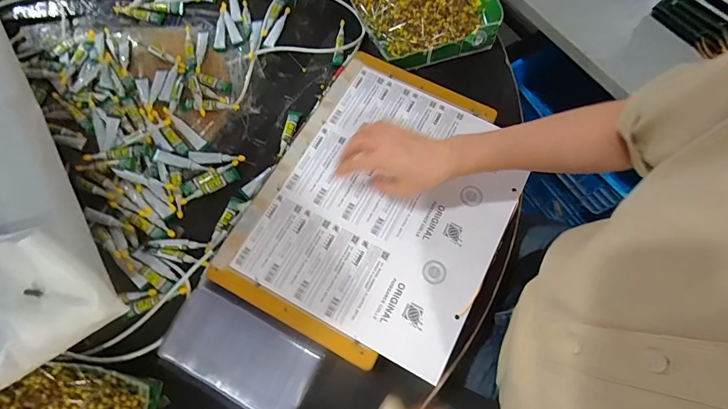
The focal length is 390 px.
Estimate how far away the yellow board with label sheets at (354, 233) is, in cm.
49.4
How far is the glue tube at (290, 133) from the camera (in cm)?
55.2
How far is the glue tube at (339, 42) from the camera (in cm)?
61.1
